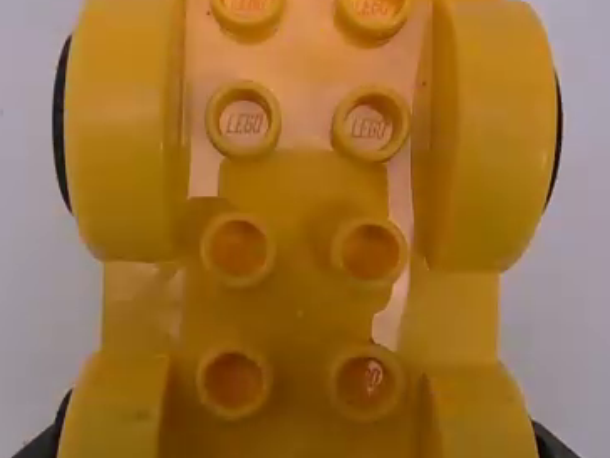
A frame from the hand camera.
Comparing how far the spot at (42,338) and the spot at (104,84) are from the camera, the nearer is the spot at (104,84).
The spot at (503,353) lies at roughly 0.148 m from the camera.
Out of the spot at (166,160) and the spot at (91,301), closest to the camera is the spot at (166,160).
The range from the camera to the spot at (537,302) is 0.148 m.
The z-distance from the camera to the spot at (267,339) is 0.082 m.
